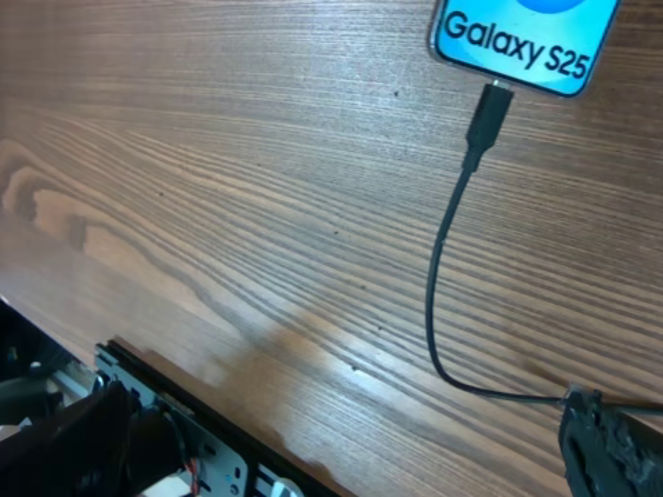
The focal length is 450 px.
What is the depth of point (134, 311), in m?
0.47
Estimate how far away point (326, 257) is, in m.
0.33
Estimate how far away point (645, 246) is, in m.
0.22
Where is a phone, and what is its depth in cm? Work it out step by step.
Pixel: (524, 40)
Endpoints: (433, 48), (601, 48)
Span in pixels = 601 - 433 = 168 px
Real span ~ 6.2 cm
Distance from the camera = focal length * real span / span in pixels = 450 * 6.2 / 168 = 16.6 cm
